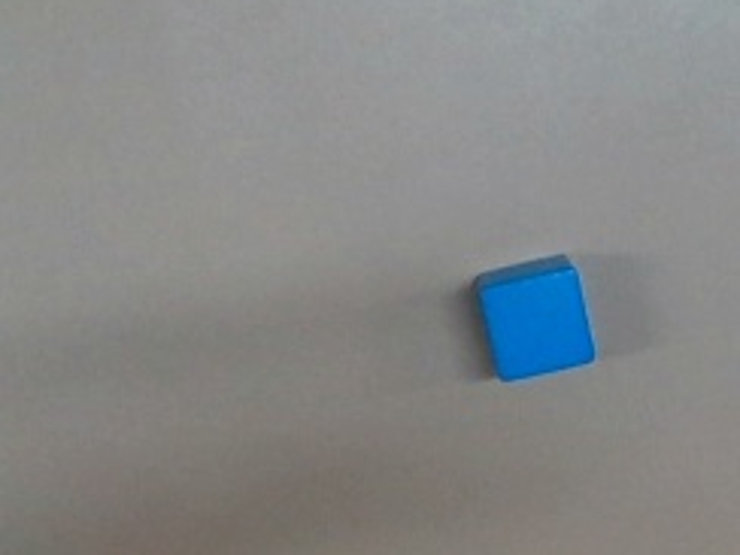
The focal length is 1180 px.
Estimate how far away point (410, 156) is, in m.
0.610
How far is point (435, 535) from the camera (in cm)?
66.0
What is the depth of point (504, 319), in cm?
58.1
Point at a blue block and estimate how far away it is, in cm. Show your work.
Pixel: (532, 304)
Edges: (523, 263), (550, 372)
Size in the image = √((550 - 523)² + (372 - 263)²) = 112 px
Real size ≈ 5.6 cm
Depth = focal length × real size / size in the image = 1180 × 5.6 / 112 = 59.0 cm
